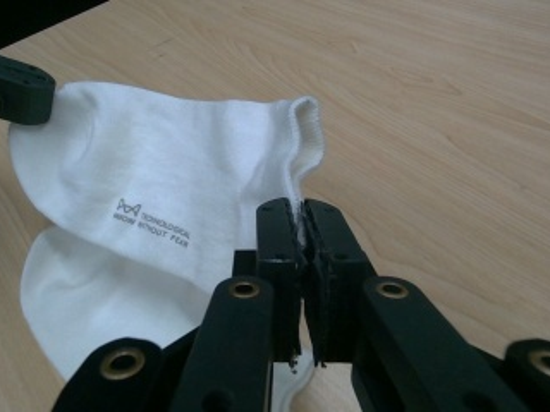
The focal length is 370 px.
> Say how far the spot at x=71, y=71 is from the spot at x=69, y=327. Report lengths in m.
0.272m
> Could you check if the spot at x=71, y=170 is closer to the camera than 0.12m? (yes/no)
no
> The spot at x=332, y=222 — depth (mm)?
91mm
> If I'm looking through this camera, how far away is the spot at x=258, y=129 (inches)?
5.4in
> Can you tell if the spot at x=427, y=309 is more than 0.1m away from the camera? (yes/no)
no
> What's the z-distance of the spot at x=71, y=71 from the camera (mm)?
358mm
